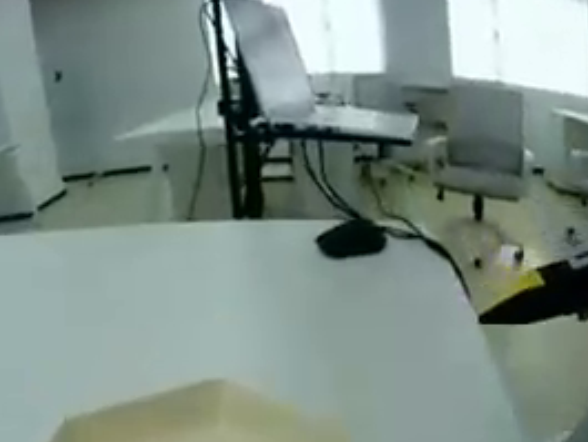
**Give the depth of the spot at pixel column 475, row 392 relative to the camera.**
Roughly 34.1 centimetres

**Give the depth of the spot at pixel column 134, row 440 relative to the camera.**
Roughly 27.8 centimetres

**Give the depth of the spot at pixel column 351, row 69 relative to the camera.**
Roughly 427.5 centimetres

**Give the depth of the spot at pixel column 280, row 289 relative to the camera.**
Roughly 51.1 centimetres

**Give the depth of the spot at pixel column 367, row 138 relative to the camera.**
Roughly 72.5 centimetres

**Give the depth of the spot at pixel column 436, row 374 relative to the camera.**
Roughly 36.5 centimetres

